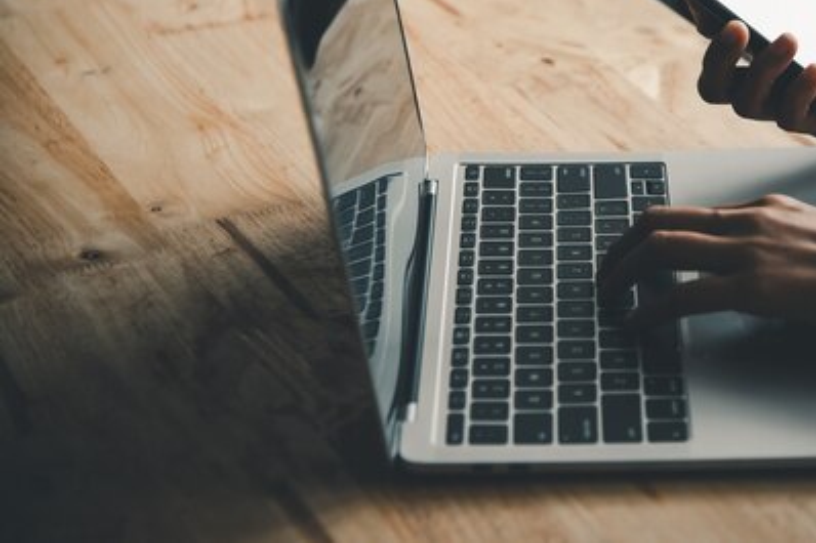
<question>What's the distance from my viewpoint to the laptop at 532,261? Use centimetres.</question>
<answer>Looks like 96 centimetres.</answer>
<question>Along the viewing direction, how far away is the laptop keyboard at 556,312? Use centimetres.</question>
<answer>Approximately 92 centimetres.</answer>
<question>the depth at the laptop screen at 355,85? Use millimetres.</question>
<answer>About 885 millimetres.</answer>
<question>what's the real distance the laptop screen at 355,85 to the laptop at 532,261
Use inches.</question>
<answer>Best guess: 5 inches.</answer>
